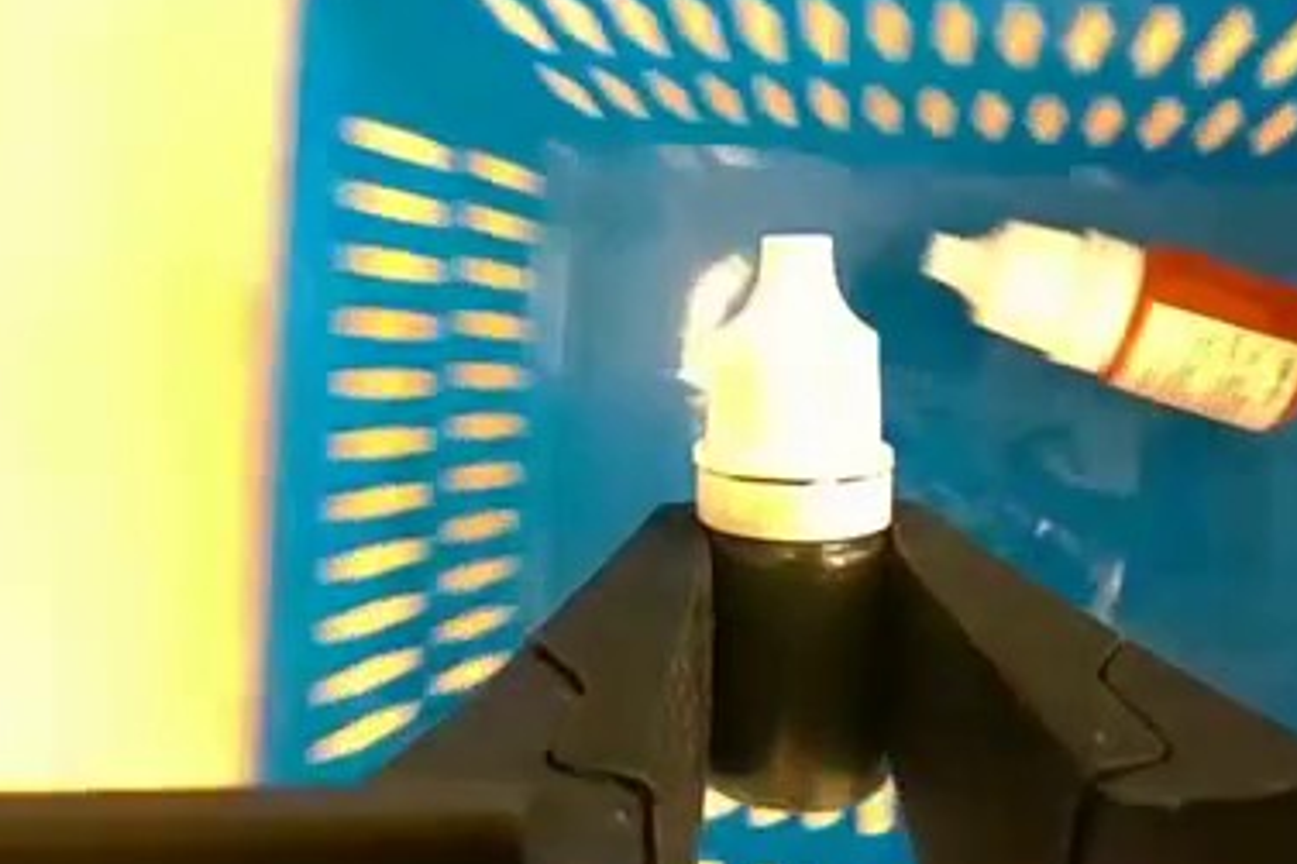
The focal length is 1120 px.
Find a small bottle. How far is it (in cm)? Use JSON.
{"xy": [1205, 339], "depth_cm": 14.7}
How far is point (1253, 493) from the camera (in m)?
0.156
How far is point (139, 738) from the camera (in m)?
0.183
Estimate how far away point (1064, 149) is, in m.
0.150
